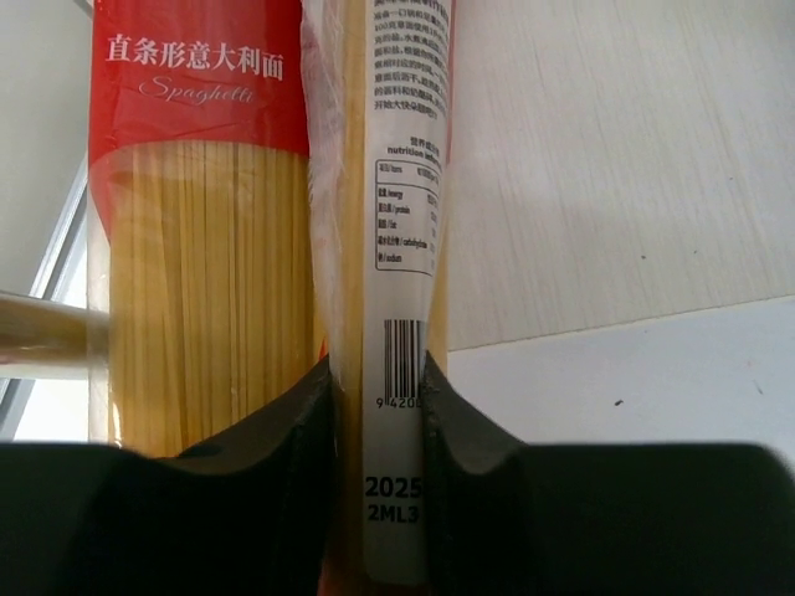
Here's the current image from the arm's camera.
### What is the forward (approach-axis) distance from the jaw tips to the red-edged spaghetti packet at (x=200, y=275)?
2.6 cm.

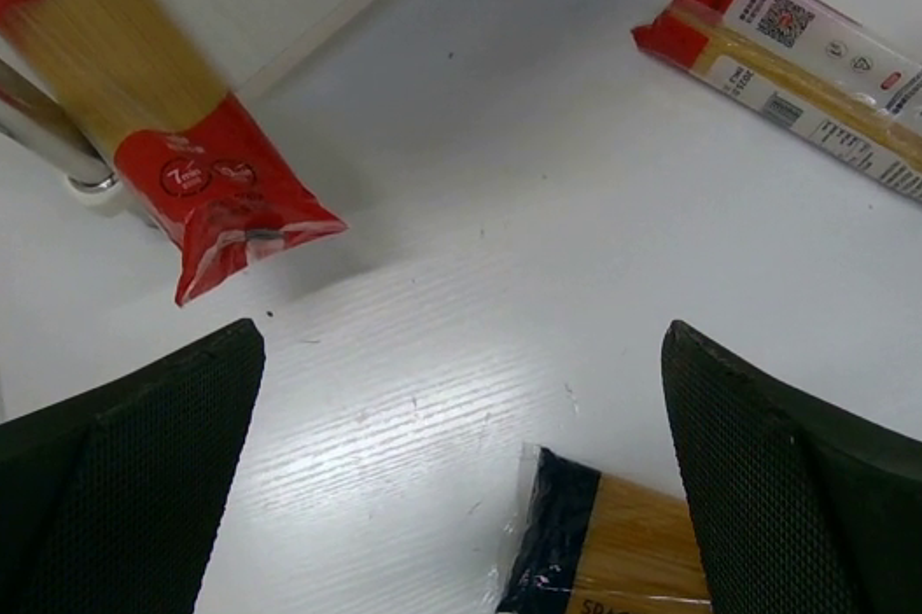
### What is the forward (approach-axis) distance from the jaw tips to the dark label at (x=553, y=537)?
2.7 cm.

